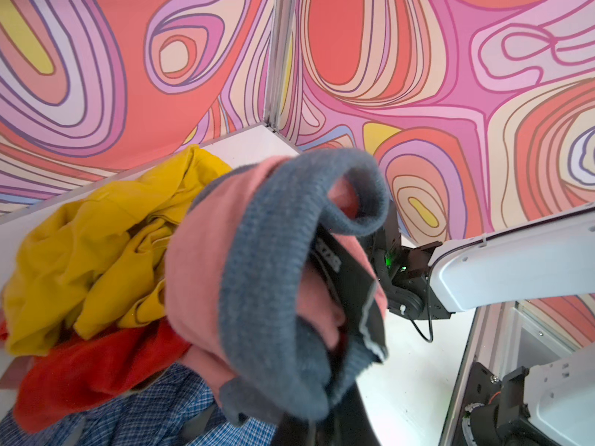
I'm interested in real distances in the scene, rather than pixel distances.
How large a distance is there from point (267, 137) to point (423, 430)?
2.269ft

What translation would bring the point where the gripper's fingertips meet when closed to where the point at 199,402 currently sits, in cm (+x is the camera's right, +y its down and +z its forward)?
(-12.5, 15.3, 22.3)

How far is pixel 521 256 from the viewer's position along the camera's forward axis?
196 mm

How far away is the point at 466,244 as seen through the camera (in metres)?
0.253

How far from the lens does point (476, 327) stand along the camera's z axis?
486 mm

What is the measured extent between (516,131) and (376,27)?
32.1cm

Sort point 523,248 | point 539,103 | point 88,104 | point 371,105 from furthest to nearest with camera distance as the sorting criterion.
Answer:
point 371,105, point 88,104, point 539,103, point 523,248

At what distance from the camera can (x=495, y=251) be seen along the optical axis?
0.214m

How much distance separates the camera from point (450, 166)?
0.497 m

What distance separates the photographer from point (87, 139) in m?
0.492

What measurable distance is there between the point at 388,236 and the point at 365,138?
0.391 meters

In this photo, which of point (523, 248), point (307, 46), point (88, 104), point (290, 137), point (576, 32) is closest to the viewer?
point (523, 248)

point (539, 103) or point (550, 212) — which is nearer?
point (539, 103)

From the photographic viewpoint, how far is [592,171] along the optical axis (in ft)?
1.159

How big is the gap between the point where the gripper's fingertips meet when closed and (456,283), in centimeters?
21.7

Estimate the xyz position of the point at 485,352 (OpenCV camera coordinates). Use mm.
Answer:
(370, 236, 458)

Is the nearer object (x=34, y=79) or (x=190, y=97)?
(x=34, y=79)

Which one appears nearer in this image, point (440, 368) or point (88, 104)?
point (440, 368)

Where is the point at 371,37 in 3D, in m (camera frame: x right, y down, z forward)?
(0.153, -0.355, 0.492)

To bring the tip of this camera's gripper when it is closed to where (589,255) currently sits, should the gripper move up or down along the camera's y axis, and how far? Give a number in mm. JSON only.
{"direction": "up", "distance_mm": 27}

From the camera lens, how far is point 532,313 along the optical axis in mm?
528

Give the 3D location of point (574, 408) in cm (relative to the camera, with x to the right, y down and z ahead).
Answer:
(27.5, 17.2, 22.3)

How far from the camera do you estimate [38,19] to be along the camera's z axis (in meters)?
0.371

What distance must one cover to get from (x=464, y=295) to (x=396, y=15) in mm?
477

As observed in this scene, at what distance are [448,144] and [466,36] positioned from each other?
0.560ft

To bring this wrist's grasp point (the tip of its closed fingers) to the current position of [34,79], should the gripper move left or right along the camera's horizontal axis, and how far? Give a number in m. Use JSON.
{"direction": "left", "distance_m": 0.391}

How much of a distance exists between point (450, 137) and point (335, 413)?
1.795ft
